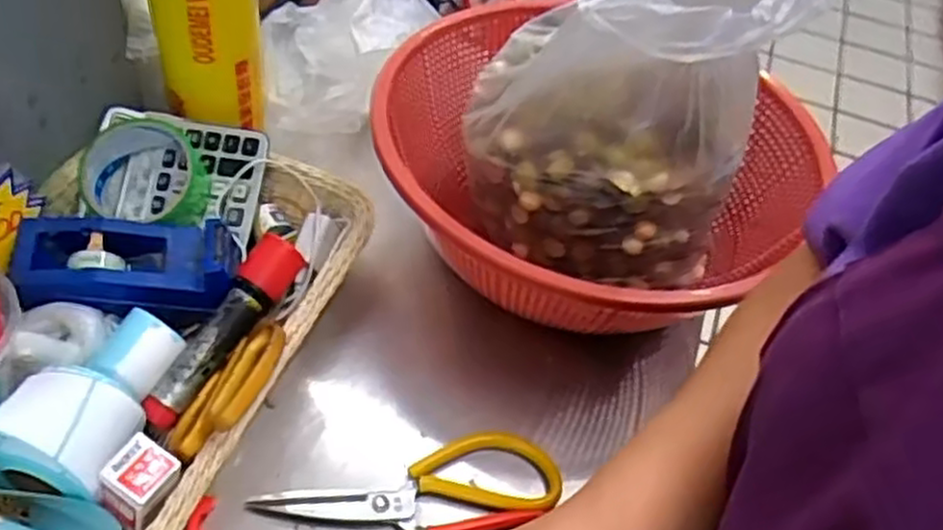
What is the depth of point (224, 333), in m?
0.53
